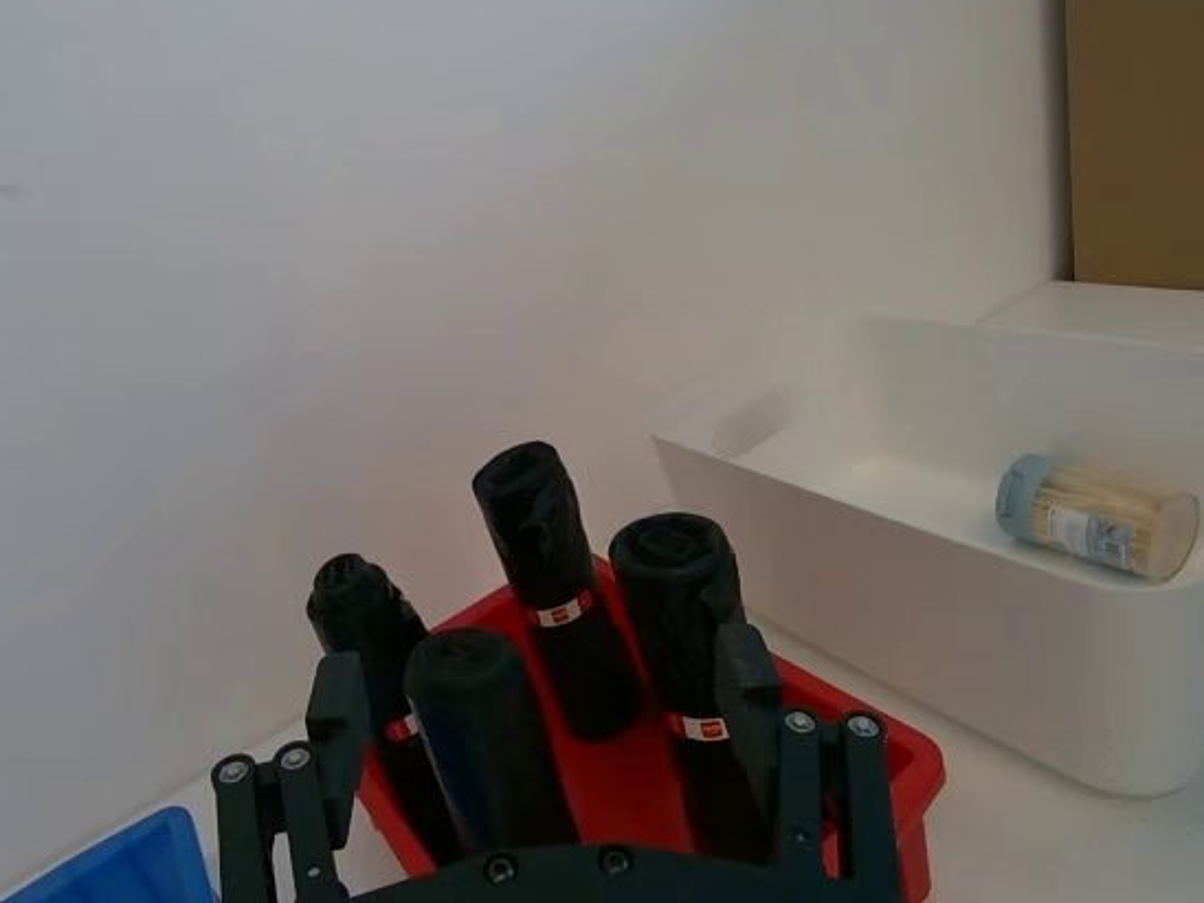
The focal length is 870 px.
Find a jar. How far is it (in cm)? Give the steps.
Pixel: (1099, 519)
Edges: (1084, 560), (1108, 475)
Apparent span = sqrt((1108 - 1084)**2 + (560 - 475)**2) = 88 px
Actual span ~ 4.7 cm
Distance from the camera = focal length * actual span / apparent span = 870 * 4.7 / 88 = 46.5 cm
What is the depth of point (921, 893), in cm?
33.0
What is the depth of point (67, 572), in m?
0.46
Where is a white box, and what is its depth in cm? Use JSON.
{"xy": [851, 565], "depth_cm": 40.5}
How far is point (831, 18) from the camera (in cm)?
63.8
